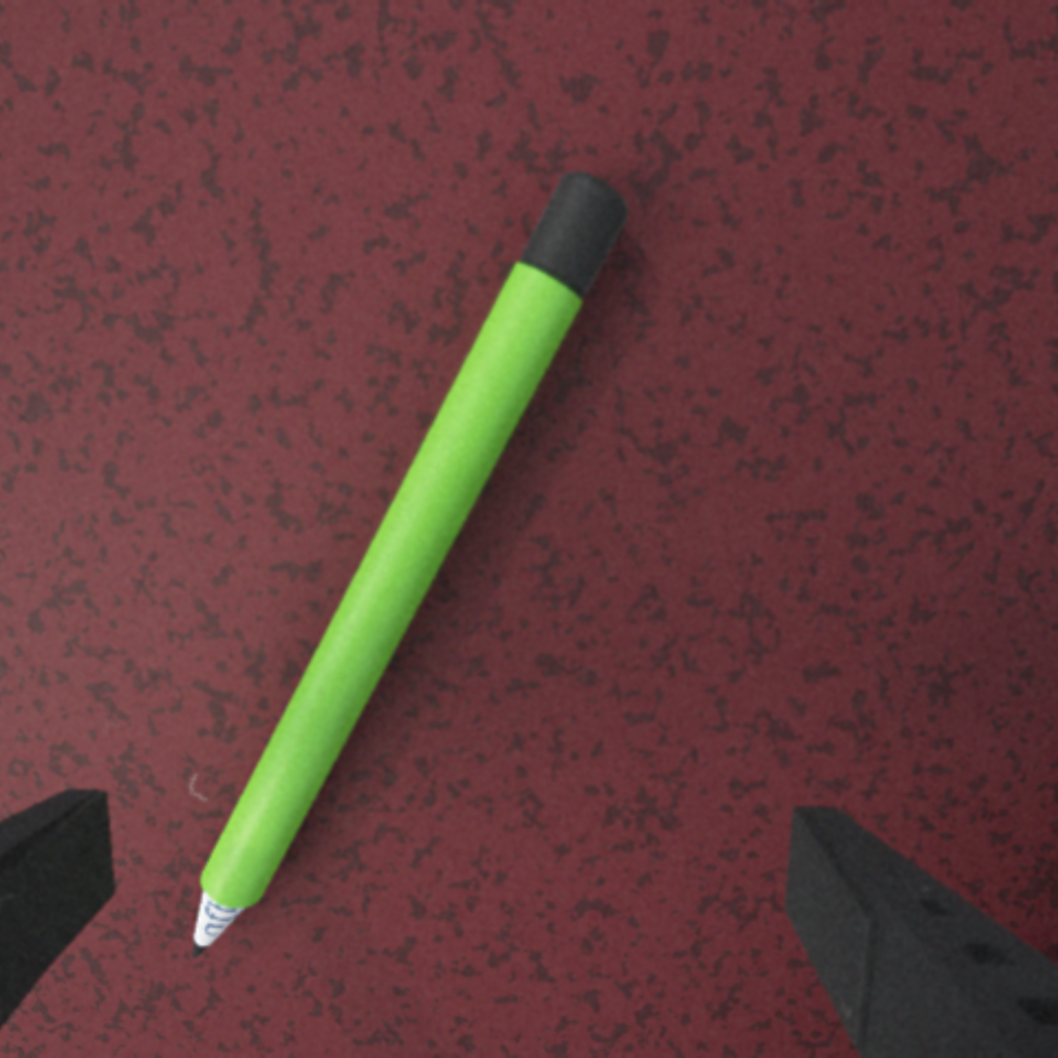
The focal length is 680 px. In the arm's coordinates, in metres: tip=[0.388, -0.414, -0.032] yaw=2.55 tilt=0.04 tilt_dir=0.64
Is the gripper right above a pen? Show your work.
Pen: pixel (413, 538)
Going straight down, the gripper lands at: (469, 750)
Offset right in the image ≈ -0.007 m
Offset up in the image ≈ 0.037 m
Image right, in the arm's axes = (cos(yaw), sin(yaw)) = (cos(2.55), sin(2.55)) = (-0.830, 0.558)
Image up, in the arm's axes = (-sin(yaw), cos(yaw)) = (-0.558, -0.830)
Move = offset right * image right + offset up * image up = -0.007 * (-0.830, 0.558) + 0.037 * (-0.558, -0.830) = (-0.015, -0.035) m
Target = tip + move = (0.388, -0.414) + (-0.015, -0.035) = (0.373, -0.449) m
Length of the move = sqrt((-0.015)^2 + (-0.035)^2) = 0.038 m
Lined up (within 0.02 m)? 0.038 >= 0.02, so no
